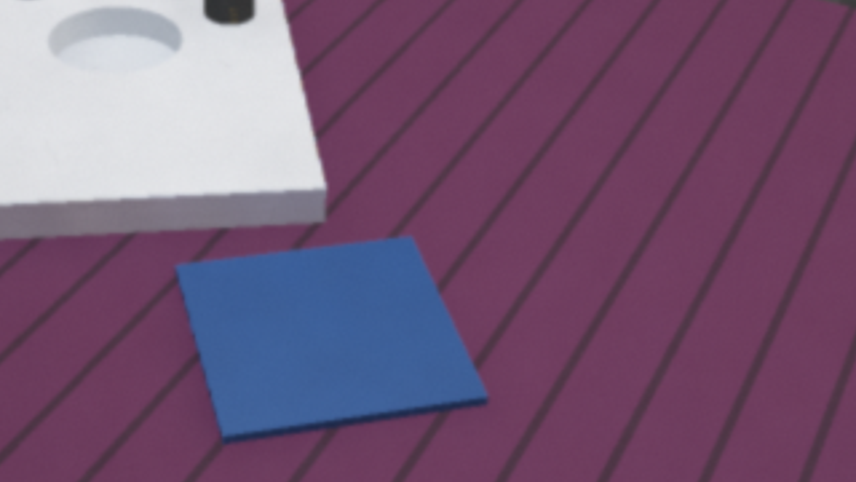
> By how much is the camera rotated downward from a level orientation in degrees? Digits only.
37
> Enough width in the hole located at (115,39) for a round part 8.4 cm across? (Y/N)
N
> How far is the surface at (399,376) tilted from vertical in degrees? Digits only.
90
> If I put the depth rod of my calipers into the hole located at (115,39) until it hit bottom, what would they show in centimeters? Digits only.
1.0
